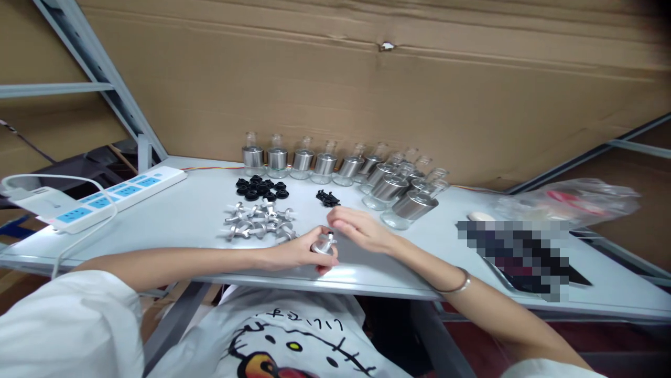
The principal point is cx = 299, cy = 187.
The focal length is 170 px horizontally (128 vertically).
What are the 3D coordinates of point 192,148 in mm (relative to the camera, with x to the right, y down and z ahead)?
(-368, -178, 568)

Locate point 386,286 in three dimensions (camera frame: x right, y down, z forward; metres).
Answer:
(0.136, 0.201, 0.256)

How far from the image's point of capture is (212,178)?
1.429ft

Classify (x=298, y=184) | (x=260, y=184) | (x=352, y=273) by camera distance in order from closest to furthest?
(x=352, y=273)
(x=260, y=184)
(x=298, y=184)

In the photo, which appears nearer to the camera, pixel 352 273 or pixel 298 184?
pixel 352 273

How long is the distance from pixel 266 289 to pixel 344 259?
0.752ft

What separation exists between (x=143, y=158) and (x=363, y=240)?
0.613 meters

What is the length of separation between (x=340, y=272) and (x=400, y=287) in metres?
0.094

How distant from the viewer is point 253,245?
296 millimetres

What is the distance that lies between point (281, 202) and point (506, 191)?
752 millimetres

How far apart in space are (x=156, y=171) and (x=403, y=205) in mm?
568

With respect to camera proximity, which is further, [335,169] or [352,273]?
[335,169]

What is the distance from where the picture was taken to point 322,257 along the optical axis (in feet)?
0.732

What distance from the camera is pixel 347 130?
0.431 m

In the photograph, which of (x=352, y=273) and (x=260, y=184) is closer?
(x=352, y=273)

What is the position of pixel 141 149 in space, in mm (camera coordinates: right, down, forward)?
(-436, -141, 456)

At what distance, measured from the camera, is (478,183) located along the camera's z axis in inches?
20.44

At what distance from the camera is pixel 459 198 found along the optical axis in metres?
0.472

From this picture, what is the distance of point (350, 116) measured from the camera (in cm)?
41.5

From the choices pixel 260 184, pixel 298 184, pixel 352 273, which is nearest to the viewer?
pixel 352 273

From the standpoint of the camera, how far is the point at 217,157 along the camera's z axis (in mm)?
563

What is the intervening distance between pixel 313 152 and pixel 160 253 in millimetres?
387

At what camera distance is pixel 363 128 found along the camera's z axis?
424 mm
